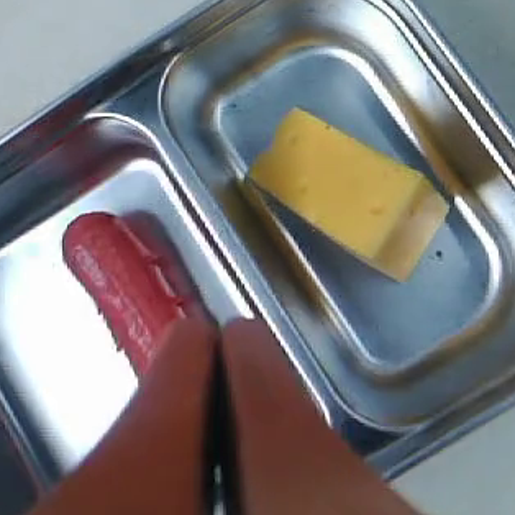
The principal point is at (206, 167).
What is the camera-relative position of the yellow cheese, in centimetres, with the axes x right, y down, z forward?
[5.1, 1.0, 26.7]
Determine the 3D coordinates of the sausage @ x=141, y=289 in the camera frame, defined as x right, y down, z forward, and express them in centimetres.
[-2.4, 4.4, 29.0]
